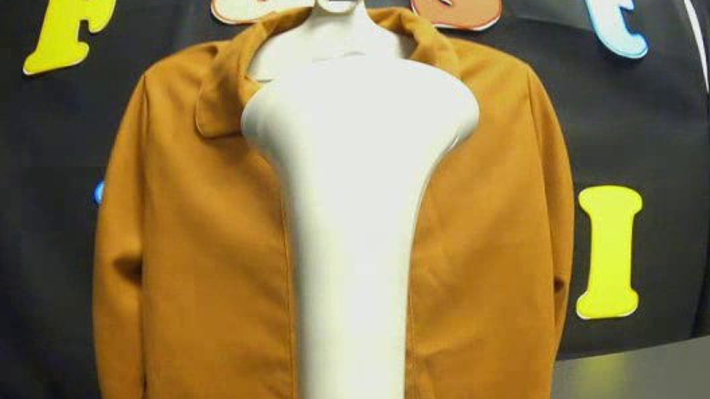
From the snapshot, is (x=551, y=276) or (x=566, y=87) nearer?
(x=551, y=276)

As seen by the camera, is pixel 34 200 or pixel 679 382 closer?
pixel 679 382

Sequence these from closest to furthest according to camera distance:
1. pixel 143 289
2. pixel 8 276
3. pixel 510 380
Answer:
pixel 510 380, pixel 143 289, pixel 8 276

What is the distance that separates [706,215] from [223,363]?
1.088m

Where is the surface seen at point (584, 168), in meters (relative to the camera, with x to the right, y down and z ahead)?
(0.460, -0.081, 0.803)

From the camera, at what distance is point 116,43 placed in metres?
0.752

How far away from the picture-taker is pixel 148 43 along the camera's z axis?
2.494 ft

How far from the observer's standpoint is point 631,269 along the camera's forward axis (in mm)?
804

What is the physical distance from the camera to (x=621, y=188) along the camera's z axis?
0.806m

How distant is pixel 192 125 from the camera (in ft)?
1.202

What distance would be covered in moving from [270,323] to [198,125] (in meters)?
0.203

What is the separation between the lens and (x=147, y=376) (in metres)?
0.333

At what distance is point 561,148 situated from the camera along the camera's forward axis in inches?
14.88

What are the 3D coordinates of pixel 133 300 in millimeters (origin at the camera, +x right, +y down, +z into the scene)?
(-196, 98, 345)

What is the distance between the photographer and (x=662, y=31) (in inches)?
32.98

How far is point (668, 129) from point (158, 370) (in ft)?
3.565

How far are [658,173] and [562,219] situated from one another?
0.678m

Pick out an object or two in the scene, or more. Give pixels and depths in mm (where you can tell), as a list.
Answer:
- white garment steamer (350, 274)
- brown jacket (183, 274): 342 mm
